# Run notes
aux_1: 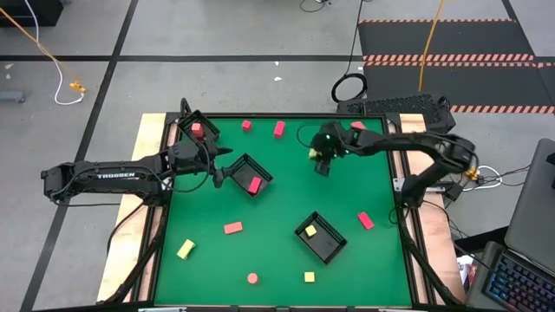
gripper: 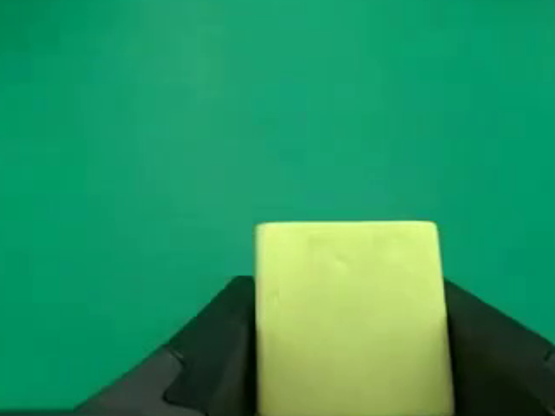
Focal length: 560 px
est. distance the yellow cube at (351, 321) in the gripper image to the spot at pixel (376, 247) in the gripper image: 1.2 centimeters
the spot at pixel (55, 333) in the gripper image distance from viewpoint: 16.4 centimeters
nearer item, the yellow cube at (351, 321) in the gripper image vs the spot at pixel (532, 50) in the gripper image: the yellow cube at (351, 321) in the gripper image
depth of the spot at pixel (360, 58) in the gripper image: 19.3 centimeters
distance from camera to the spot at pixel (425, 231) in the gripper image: 8.9 centimeters
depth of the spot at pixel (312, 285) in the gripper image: 8.5 centimeters
